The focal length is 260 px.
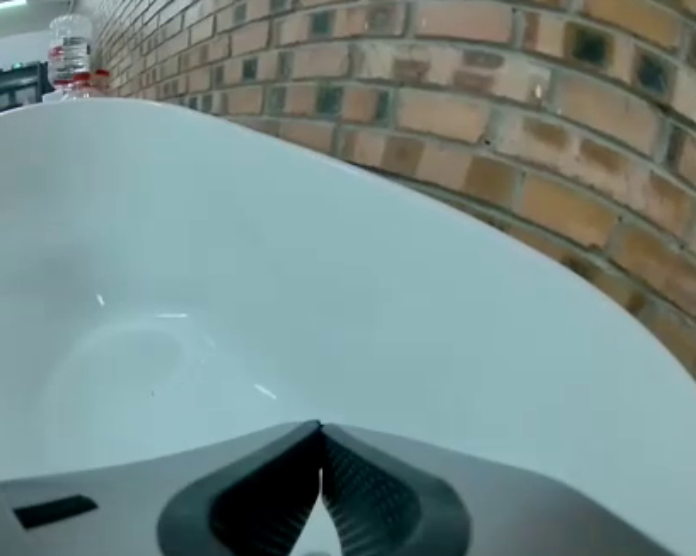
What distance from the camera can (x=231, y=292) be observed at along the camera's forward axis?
47.9 centimetres

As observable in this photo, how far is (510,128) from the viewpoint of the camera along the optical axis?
0.24 m

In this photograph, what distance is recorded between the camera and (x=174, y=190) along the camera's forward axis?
1.566 ft

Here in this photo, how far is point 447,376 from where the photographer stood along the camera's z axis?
0.950 feet

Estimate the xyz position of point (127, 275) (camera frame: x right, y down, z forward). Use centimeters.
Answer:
(-54.7, -1.5, 50.6)

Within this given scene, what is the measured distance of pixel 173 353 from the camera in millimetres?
474

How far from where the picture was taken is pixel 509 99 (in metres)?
0.23

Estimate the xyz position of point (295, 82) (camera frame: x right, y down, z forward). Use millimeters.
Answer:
(-76, -317, 357)

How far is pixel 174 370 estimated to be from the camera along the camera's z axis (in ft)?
1.46

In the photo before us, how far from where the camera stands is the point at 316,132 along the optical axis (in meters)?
0.37

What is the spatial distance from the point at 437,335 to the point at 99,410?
2.054 feet

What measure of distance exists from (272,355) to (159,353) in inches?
10.94

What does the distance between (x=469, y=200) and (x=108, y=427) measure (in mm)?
704

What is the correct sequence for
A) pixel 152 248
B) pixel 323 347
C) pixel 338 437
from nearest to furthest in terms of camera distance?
1. pixel 338 437
2. pixel 323 347
3. pixel 152 248

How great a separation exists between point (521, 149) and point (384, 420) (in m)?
0.39

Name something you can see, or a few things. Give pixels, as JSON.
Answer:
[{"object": "bottle", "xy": [70, 45]}]

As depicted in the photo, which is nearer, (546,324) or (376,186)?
(546,324)

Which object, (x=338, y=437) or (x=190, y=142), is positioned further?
(x=190, y=142)
